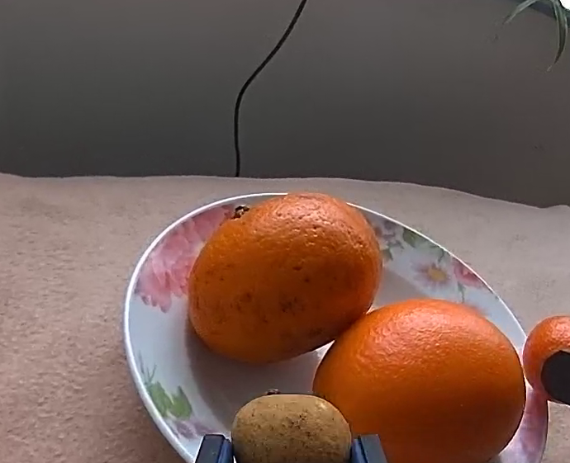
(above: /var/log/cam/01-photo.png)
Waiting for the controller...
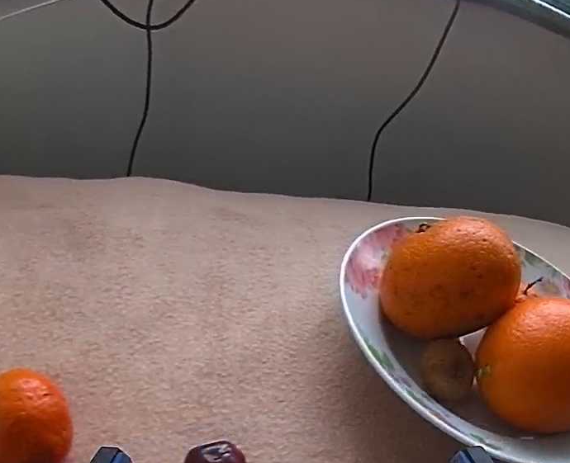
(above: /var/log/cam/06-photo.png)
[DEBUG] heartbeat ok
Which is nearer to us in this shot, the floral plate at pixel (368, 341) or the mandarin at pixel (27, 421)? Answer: The mandarin
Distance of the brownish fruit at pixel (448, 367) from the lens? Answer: 8.5 inches
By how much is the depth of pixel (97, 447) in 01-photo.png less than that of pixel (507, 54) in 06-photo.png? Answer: 12.7 inches
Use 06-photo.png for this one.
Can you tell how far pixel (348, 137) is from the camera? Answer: 19.6 inches
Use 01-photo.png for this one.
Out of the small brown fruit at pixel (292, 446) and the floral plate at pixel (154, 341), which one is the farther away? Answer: The floral plate
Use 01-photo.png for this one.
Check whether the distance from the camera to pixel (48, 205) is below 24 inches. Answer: Yep
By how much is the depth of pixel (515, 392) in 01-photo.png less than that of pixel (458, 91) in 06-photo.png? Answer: 13.4 inches
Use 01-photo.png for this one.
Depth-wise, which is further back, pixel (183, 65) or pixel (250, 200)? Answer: Pixel (183, 65)
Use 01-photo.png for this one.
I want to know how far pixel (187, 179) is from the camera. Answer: 12.4 inches
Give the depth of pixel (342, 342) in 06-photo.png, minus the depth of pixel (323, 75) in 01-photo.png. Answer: -7.9 inches
